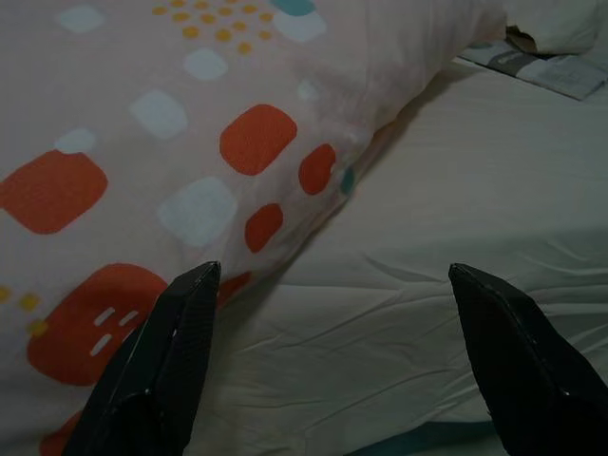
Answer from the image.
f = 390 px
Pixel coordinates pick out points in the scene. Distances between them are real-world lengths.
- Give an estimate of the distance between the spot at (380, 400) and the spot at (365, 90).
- Looks like 24.1cm.
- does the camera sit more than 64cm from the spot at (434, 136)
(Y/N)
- N.
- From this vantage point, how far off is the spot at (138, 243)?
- I'd estimate 16.1cm.
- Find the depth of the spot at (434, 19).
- Approximately 29.2cm.
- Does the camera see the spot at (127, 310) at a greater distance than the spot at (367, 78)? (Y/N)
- N.
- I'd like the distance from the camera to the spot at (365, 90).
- That's 25.3cm.
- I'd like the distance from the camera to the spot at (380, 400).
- Maybe 31.3cm.
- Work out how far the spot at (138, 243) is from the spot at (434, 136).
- ~29.2cm
